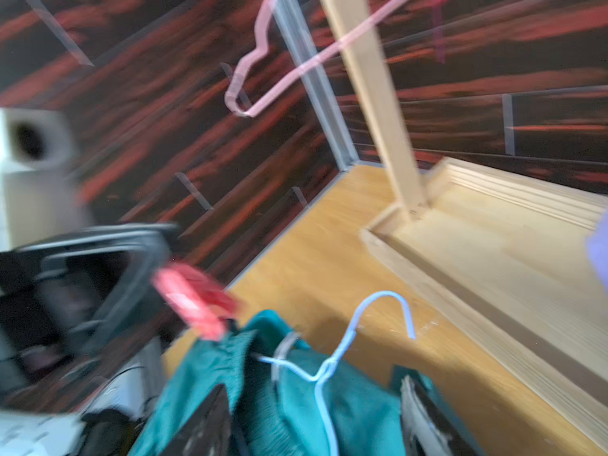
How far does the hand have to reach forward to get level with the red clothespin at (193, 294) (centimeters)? 4.7 centimeters
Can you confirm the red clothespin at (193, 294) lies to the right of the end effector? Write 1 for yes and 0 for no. 0
